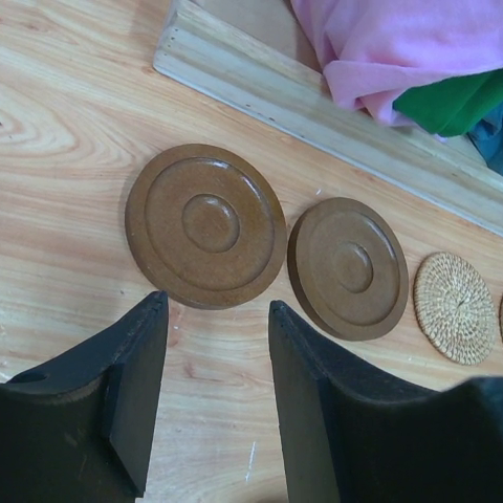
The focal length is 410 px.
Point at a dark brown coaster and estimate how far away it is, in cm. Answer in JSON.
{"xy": [204, 219], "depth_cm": 26.3}
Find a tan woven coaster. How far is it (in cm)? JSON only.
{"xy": [456, 313], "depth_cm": 34.8}
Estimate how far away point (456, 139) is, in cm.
41.8
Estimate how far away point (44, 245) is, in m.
0.223
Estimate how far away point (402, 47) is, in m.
0.214
